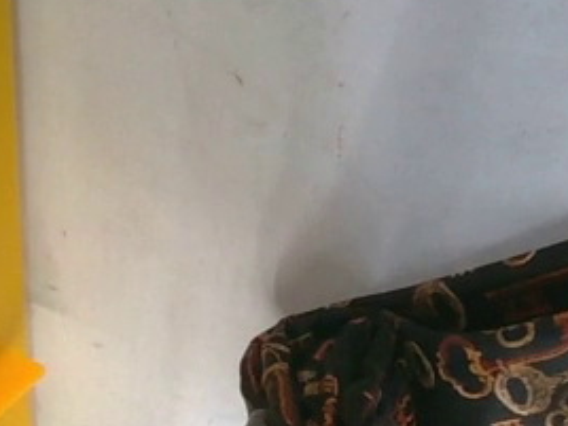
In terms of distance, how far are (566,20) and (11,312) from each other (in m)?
0.12

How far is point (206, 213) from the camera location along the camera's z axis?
6.69 inches

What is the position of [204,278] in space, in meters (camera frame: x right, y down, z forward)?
(-0.015, 0.013, 0.177)

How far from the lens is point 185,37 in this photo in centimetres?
15.6

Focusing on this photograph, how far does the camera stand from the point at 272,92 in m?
0.15

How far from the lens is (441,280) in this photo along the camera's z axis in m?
0.15

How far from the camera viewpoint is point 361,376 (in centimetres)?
14.5

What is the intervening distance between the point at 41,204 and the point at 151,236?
2.5 centimetres

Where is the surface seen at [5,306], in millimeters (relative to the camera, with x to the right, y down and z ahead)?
(-56, 19, 189)

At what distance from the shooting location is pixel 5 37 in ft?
0.54

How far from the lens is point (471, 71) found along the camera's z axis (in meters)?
0.14

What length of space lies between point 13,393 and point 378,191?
0.09m

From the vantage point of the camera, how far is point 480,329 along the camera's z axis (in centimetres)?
14.8

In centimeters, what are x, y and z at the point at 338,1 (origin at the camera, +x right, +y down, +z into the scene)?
(0.9, -3.2, 14.2)

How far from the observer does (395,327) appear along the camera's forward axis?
0.503 ft

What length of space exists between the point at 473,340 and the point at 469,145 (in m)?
0.03
